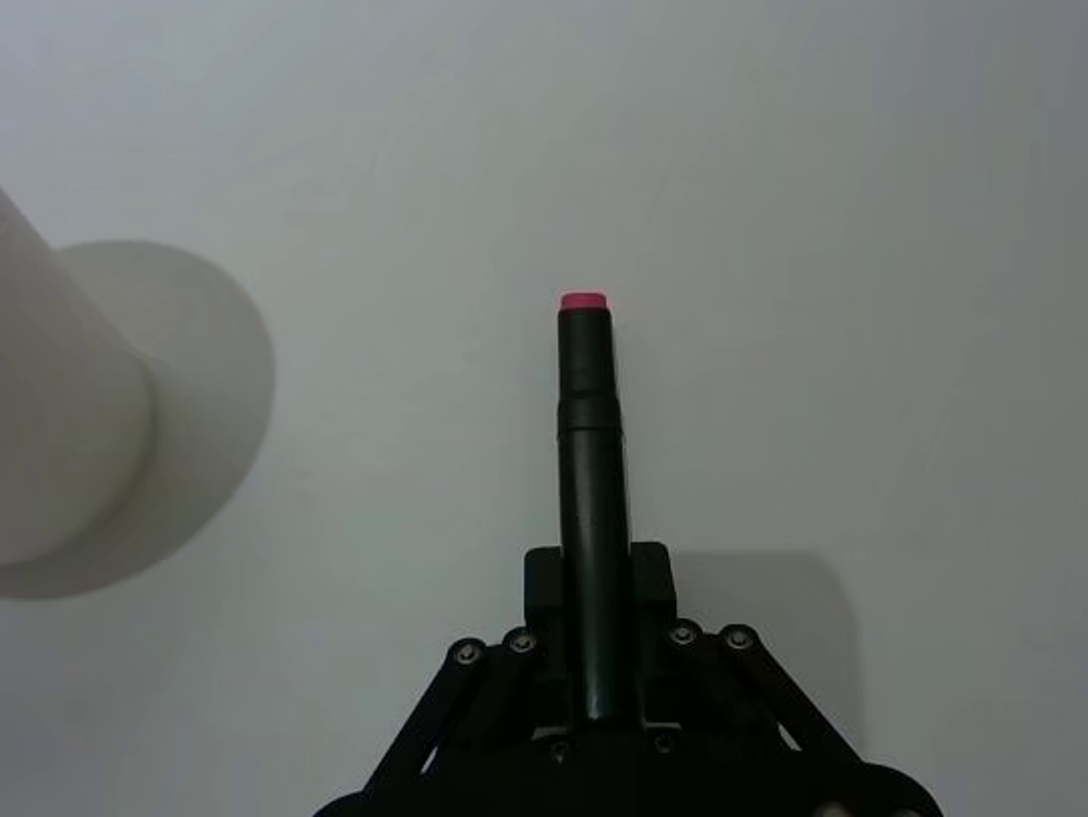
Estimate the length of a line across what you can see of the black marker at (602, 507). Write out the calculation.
Real span ≈ 1.4 cm
Edge pixels: (561, 510), (627, 506)
Apparent span = √((627 − 561)² + (510 − 506)²) = 66 px
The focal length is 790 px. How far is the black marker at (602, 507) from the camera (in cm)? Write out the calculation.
Distance = focal length × real span / apparent span = 790 × 1.4 / 66 = 16.8 cm
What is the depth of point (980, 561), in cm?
21.7
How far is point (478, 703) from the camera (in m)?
0.129
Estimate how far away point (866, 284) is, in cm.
24.8
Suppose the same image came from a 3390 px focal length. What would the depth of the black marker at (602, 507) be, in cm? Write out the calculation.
Distance = focal length × real span / apparent span = 3390 × 1.4 / 66 = 71.9 cm
